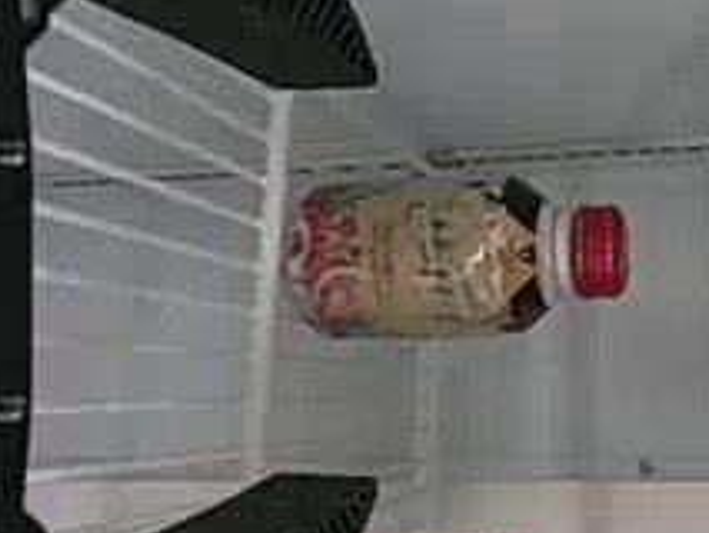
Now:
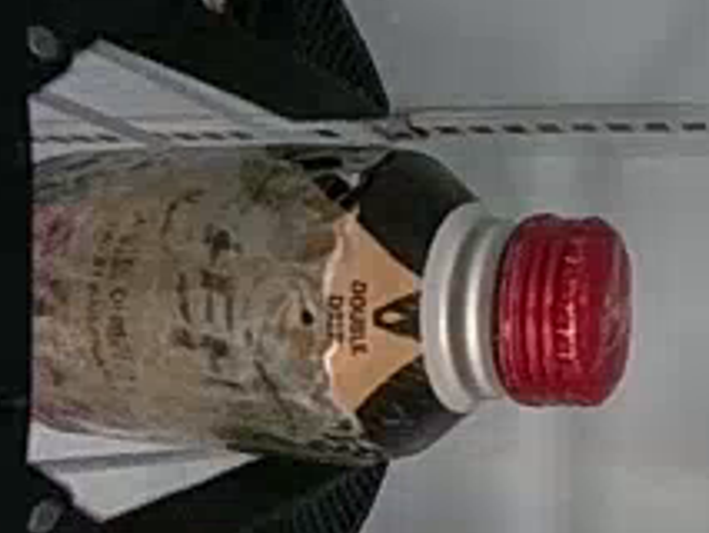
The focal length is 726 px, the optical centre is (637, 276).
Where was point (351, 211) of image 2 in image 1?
[501, 206]
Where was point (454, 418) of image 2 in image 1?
[544, 309]
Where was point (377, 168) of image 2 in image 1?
[505, 185]
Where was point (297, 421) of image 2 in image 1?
[479, 308]
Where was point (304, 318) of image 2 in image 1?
[486, 256]
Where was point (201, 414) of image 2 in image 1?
[427, 308]
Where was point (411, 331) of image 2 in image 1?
[533, 261]
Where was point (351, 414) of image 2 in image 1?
[506, 302]
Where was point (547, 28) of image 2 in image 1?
[558, 99]
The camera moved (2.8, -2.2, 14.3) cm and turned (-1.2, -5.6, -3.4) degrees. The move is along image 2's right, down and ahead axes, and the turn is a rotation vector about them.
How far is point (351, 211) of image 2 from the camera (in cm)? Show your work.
In image 1: (501, 206)
Lens distortion: small
Without the rotation = (501, 206) rotated by (1.2, 5.6, 3.4) degrees = (578, 186)
Disparity in x = 578 - 351 = 227 px
Pixels from centre = 578 - 637 = -59 px
Depth = (focal length · move right - pixels from centre · move ahead) / disparity = (726 · 2.8 - (-59) · 14.3) / 227 = (2032.8 - (-843.7)) / 227 = 2876.5 / 227 = 12.7 cm
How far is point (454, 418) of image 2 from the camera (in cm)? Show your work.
In image 1: (544, 309)
Lens distortion: small
Without the rotation = (544, 309) rotated by (1.2, 5.6, 3.4) degrees = (614, 290)
Disparity in x = 614 - 454 = 160 px
Pixels from centre = 614 - 637 = -23 px
Depth = (focal length · move right - pixels from centre · move ahead) / disparity = (726 · 2.8 - (-23) · 14.3) / 160 = (2032.8 - (-328.9)) / 160 = 2361.7 / 160 = 14.8 cm
